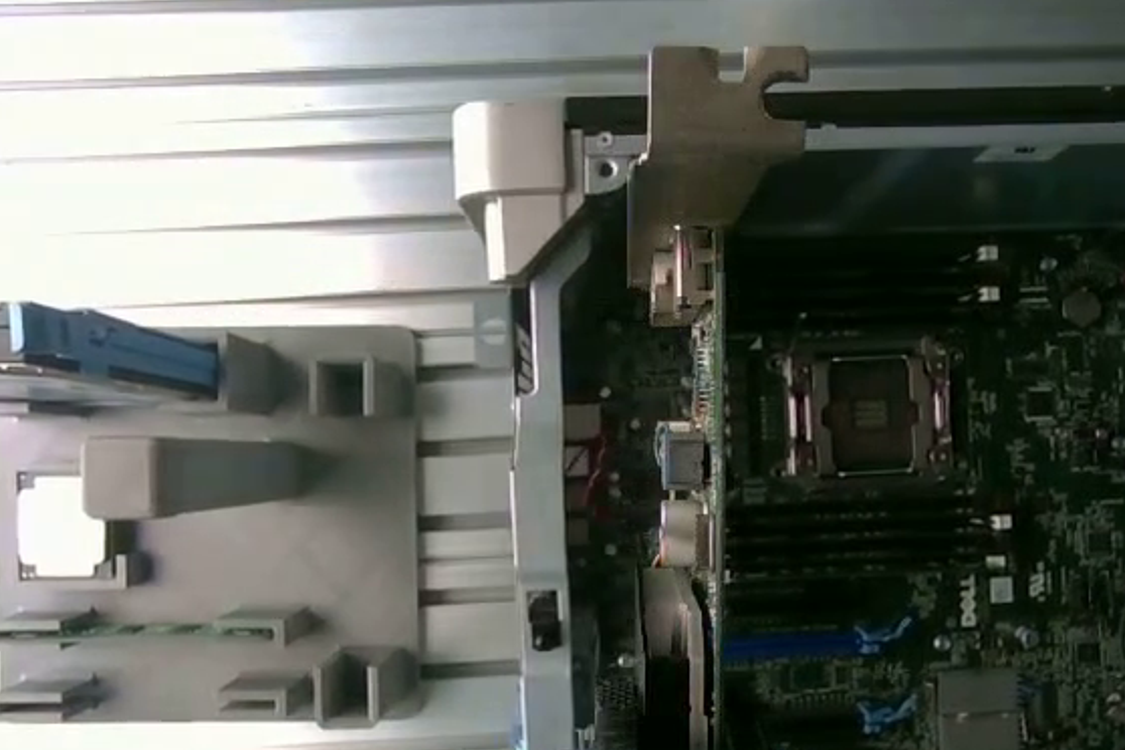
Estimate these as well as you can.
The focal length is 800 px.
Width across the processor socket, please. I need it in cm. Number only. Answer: 8.4
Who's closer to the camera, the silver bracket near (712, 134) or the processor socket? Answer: silver bracket
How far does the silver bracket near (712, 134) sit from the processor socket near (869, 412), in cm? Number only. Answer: 30.8
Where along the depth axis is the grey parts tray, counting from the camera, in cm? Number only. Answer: 41.5
